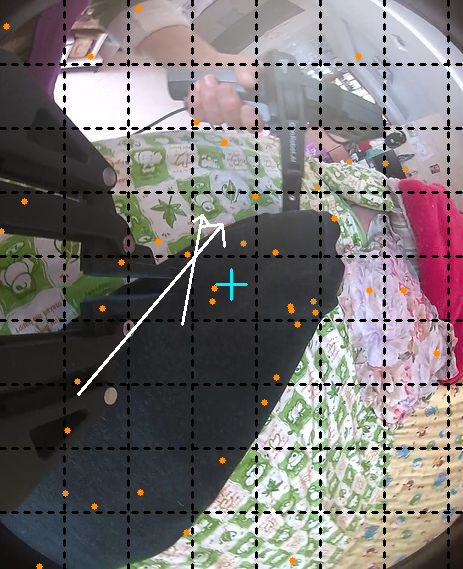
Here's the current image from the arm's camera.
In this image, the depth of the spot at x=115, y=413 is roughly 92 millimetres.
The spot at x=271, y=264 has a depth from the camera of 153 millimetres.
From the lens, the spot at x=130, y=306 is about 81 millimetres away.
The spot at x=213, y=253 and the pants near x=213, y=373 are 78 millimetres apart.
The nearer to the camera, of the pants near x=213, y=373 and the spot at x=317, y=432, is the pants near x=213, y=373.
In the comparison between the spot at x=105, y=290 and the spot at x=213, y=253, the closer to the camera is the spot at x=105, y=290.
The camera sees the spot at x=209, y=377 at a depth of 131 millimetres.
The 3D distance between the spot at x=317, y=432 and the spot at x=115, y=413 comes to 239 millimetres.
